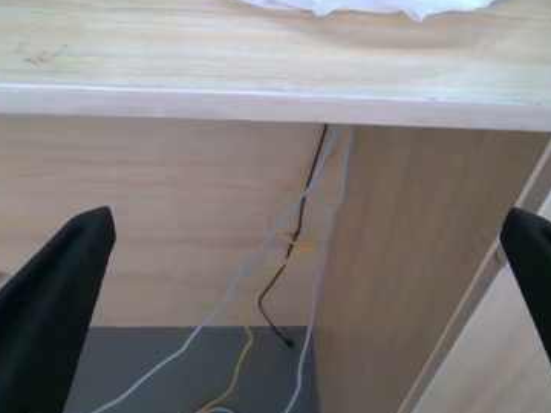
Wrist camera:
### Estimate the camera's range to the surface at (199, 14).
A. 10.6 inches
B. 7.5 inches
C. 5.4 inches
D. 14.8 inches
D

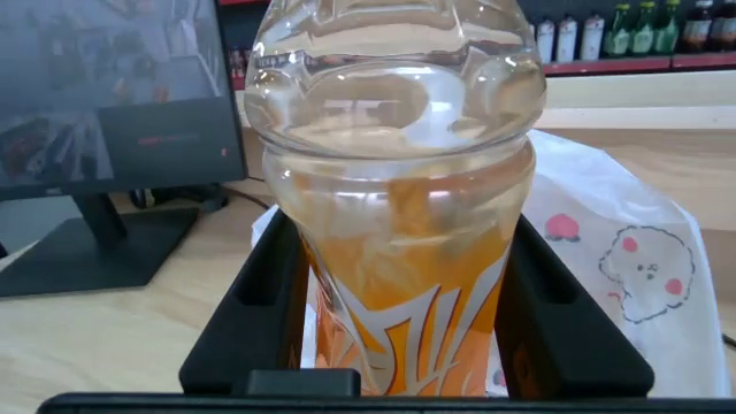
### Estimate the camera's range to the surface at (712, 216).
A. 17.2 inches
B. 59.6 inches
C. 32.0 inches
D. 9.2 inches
A

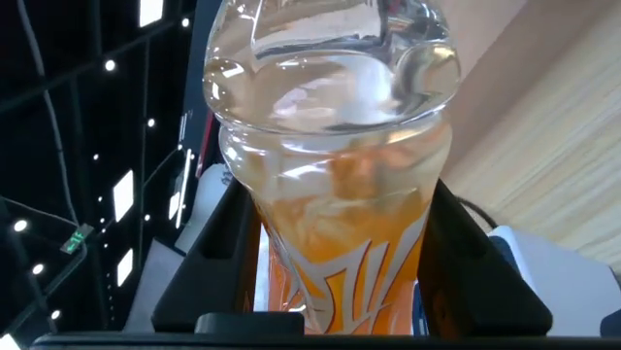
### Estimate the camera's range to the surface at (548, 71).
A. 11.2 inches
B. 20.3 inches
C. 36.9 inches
A

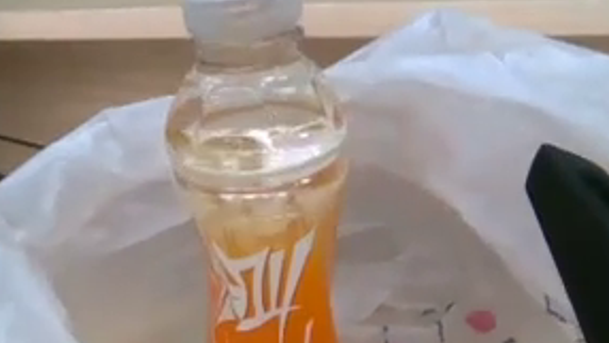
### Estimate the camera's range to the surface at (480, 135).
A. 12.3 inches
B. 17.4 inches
A

